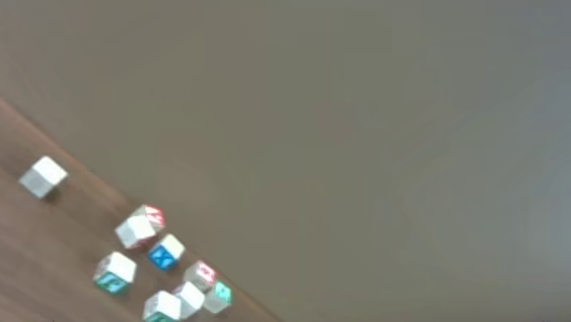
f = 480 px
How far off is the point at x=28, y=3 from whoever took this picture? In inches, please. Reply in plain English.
It's 21.9in away.
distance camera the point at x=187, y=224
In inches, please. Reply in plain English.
It's roughly 27.7in from the lens.
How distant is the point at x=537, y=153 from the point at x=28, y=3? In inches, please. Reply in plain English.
They're about 26.2in apart.
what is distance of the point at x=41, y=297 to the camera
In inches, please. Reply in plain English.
Looks like 18.6in.
